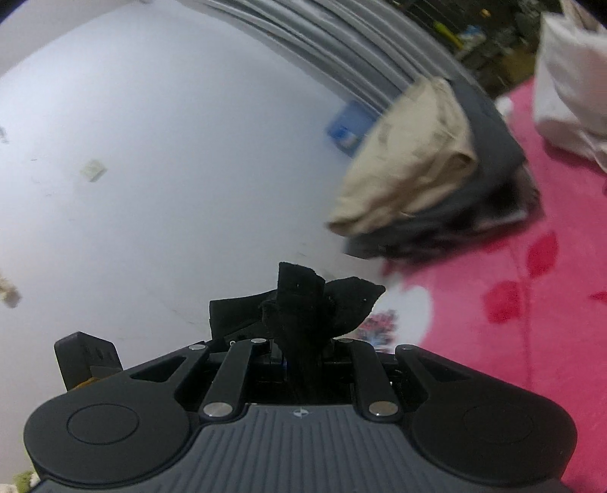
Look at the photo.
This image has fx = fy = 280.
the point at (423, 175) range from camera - 11.5 in
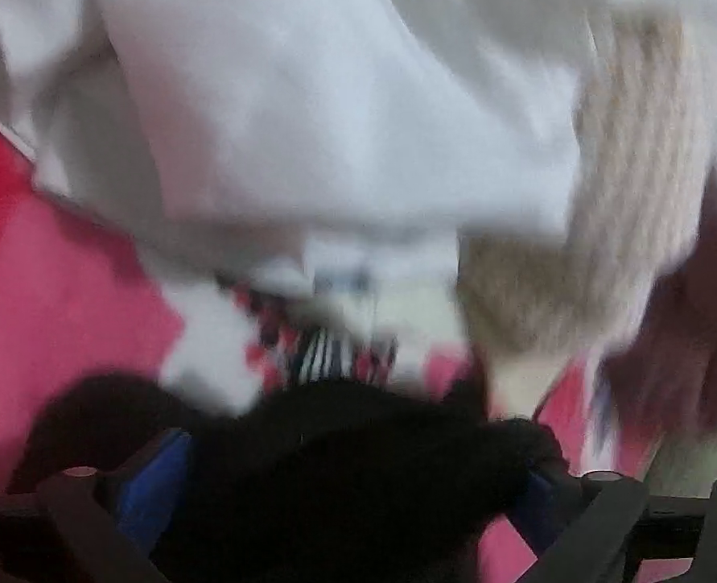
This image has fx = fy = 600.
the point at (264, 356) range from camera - 8.3 in
